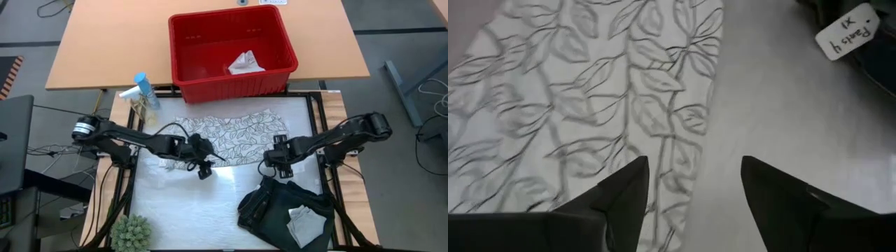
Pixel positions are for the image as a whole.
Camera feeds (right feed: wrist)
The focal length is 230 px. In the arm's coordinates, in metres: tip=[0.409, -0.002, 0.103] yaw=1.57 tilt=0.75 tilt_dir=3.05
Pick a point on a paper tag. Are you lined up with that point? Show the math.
Paper tag: at (847, 32)
Spot straight below the gripper: (676, 193)
Gap right in the image ≈ 0.176 m
Gap up in the image ≈ 0.158 m
Image right, in the arm's axes = (cos(yaw), sin(yaw)) = (cos(1.57), sin(1.57)) = (0.001, 1.000)
Image up, in the arm's axes = (-sin(yaw), cos(yaw)) = (-1.000, 0.001)
Move = gap right * image right + gap up * image up = 0.176 * (0.001, 1.000) + 0.158 * (-1.000, 0.001) = (-0.158, 0.176) m
Target = tip + move = (0.409, -0.002) + (-0.158, 0.176) = (0.251, 0.174) m
Length of the move = sqrt((-0.158)^2 + 0.176^2) = 0.237 m
Lined up (within 0.02 m)? 0.237 >= 0.02, so no
